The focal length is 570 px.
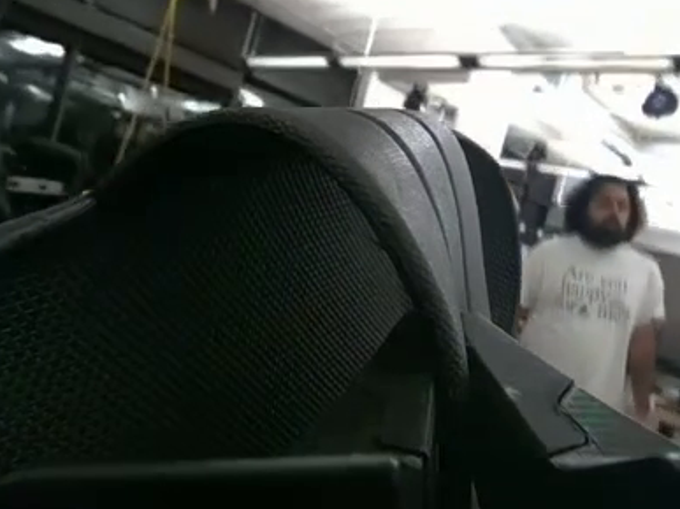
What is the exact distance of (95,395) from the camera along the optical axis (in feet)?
0.423

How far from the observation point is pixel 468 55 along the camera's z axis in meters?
3.608

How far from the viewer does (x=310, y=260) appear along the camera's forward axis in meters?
0.143

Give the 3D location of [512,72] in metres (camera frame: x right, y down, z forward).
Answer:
(1.078, -1.138, 3.444)

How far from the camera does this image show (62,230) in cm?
12.8

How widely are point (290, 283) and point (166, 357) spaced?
0.032 metres

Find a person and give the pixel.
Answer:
[598,301]

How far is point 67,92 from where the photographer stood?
186.98 inches

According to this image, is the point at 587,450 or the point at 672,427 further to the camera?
the point at 672,427

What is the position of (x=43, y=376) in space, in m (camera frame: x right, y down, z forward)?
(-0.061, 0.025, 0.126)

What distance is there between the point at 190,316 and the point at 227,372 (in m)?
0.016

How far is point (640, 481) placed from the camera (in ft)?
0.134

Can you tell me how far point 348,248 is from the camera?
5.72 inches

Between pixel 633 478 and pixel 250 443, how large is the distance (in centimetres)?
10.9

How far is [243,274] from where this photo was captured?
0.139 m

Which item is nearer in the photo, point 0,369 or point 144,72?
point 0,369

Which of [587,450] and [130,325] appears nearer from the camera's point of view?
[587,450]

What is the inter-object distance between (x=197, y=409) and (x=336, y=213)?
0.056m
